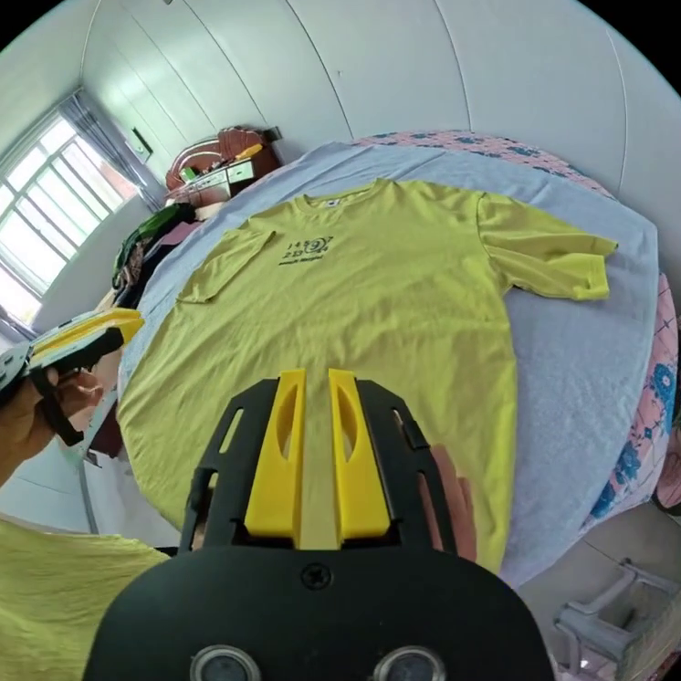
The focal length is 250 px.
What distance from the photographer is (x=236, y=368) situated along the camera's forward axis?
0.394m

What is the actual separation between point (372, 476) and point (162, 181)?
172.30 inches

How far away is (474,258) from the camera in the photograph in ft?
1.206

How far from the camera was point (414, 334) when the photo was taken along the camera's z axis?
1.075ft

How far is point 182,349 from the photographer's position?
483 mm

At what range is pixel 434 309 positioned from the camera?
1.116ft

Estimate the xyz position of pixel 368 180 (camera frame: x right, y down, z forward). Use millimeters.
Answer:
(87, -481, 694)

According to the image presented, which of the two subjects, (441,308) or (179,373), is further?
(179,373)

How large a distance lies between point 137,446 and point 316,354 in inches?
15.84

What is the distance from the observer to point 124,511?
1.307m

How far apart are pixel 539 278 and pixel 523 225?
170mm

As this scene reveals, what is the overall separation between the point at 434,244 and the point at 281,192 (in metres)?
0.689

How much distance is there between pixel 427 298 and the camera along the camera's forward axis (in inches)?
13.95

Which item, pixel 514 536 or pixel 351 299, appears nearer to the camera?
pixel 514 536

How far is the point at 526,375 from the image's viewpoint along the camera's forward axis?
257 mm

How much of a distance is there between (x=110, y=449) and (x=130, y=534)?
2.782 feet

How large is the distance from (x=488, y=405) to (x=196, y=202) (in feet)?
9.711

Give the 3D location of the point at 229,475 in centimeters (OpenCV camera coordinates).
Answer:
(-3.3, 3.9, 6.4)

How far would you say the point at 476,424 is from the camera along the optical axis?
241mm

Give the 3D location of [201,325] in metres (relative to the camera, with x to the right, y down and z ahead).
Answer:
(-0.303, -0.041, 0.511)

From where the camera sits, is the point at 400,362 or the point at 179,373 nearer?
the point at 400,362

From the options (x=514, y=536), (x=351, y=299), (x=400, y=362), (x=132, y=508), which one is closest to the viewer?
(x=514, y=536)

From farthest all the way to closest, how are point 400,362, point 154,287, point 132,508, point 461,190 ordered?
point 132,508 > point 154,287 > point 461,190 > point 400,362
